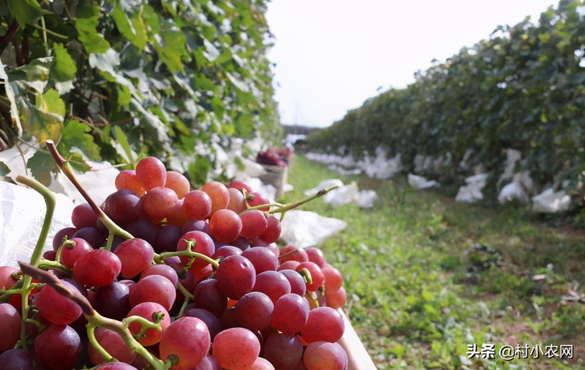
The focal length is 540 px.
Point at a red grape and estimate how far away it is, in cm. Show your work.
Location: (111, 347)
Edges: (89, 343), (136, 355)
Span in the image = sqrt((136 - 89)^2 + (355 - 343)^2) = 49 px
Physical span ≈ 2.3 cm
Depth = focal length * physical span / span in the image = 540 * 2.3 / 49 = 25.3 cm
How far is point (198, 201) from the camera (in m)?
0.329
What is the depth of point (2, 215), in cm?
30.4
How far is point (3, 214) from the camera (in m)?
0.305
